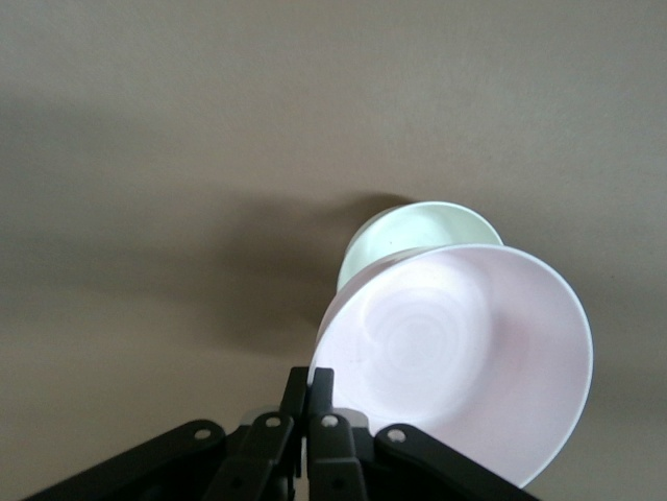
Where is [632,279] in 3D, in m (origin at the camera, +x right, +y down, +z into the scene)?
(0.248, 0.020, 0.336)

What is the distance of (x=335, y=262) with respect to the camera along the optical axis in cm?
29.5

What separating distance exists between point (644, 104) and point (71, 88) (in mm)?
390

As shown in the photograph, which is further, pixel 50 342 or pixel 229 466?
pixel 50 342

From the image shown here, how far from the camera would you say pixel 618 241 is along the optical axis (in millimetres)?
323

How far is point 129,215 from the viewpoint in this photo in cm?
26.8

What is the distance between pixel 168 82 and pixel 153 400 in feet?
0.748

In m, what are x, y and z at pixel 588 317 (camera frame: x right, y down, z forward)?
(0.213, 0.053, 0.339)

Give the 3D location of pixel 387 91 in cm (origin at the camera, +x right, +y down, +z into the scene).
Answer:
(3.3, -10.8, 26.7)

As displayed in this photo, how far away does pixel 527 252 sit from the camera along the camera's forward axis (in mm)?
313

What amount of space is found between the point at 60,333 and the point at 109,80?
17.6cm

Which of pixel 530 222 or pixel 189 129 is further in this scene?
pixel 530 222

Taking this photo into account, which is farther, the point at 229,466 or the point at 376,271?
the point at 376,271

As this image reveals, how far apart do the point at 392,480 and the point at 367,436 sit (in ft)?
0.051

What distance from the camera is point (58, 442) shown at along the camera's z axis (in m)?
0.305

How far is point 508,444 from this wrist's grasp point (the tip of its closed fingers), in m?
0.095

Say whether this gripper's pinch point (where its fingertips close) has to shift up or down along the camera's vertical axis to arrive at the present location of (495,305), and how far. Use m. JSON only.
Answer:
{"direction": "up", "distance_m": 0.038}

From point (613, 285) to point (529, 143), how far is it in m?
0.147

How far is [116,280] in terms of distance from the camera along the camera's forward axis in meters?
0.278

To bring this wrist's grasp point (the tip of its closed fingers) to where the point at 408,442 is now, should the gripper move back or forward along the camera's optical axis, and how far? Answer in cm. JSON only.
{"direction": "back", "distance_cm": 5.6}

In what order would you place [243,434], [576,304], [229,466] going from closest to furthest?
[229,466] < [243,434] < [576,304]

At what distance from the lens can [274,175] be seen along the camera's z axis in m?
0.274

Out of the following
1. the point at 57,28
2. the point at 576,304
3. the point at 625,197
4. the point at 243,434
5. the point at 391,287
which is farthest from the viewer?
the point at 625,197

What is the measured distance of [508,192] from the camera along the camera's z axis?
0.297 meters

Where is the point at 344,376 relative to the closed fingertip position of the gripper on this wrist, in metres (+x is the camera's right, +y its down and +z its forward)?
(0.014, -0.004, 0.031)

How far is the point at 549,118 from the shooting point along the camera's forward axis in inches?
11.29

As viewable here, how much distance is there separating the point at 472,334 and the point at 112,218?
23.6 cm
